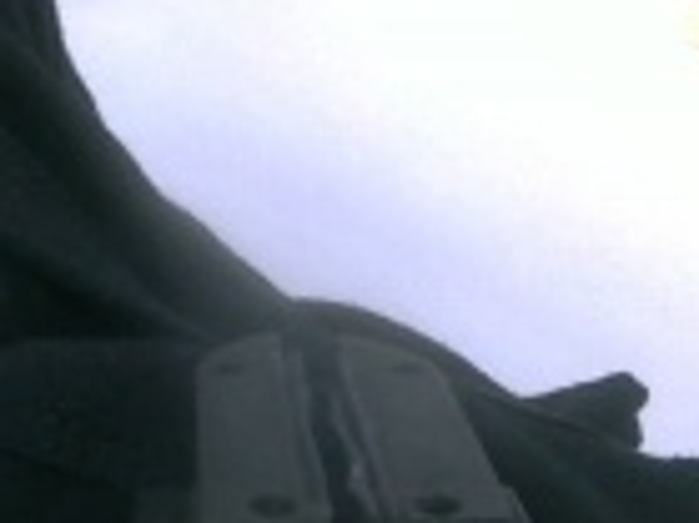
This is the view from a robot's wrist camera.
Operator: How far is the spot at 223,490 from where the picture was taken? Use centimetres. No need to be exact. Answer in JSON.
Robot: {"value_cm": 8}
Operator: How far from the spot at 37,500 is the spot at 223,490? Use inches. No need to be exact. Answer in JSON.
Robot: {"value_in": 2}
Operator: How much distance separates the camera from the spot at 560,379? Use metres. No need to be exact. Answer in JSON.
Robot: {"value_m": 0.27}
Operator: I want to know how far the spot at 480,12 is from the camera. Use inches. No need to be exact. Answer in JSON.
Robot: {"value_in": 17}
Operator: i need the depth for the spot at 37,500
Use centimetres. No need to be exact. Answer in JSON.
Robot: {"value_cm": 12}
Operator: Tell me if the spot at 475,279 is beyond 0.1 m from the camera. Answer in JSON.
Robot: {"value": true}
